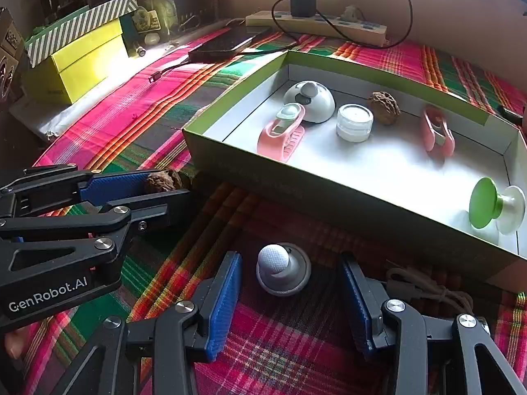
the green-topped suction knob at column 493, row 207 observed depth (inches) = 4.4
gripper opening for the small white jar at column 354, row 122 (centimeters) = 2.7
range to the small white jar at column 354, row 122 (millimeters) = 169
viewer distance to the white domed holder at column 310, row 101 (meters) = 0.186
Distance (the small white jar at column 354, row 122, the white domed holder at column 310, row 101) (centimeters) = 4.0
